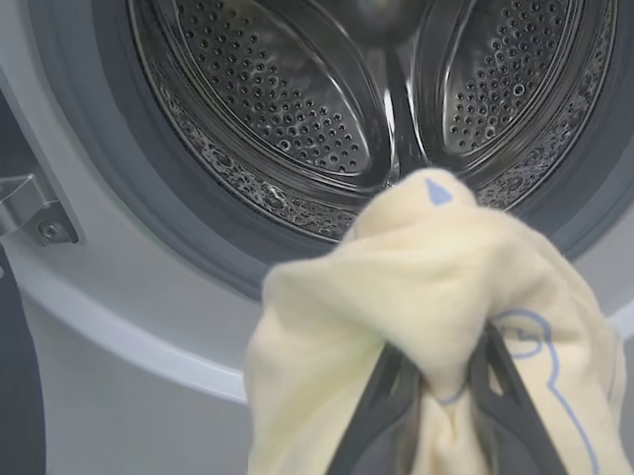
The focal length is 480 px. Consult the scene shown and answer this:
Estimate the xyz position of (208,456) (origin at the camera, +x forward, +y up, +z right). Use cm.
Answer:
(39.5, -17.6, -8.6)

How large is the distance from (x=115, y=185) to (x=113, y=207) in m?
0.016

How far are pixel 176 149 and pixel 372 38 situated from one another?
36.2 centimetres

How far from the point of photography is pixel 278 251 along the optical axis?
34.2cm

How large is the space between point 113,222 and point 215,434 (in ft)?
0.573

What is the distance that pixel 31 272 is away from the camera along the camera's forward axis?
32.5cm

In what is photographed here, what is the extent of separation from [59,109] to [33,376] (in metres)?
0.138

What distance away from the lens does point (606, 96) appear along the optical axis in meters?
0.271

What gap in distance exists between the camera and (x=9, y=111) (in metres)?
0.280

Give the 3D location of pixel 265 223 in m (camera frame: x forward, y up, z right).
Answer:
(0.356, 0.008, -0.034)

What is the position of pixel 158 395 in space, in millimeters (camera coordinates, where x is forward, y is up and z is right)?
(360, -112, -108)

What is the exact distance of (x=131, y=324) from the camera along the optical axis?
0.348 metres

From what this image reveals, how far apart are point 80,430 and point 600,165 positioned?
408 mm

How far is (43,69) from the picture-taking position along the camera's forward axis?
273 mm

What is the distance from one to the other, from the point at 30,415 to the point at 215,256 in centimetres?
12.4

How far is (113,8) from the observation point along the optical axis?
10.49 inches

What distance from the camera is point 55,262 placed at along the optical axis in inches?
12.99

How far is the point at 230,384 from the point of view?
14.23 inches
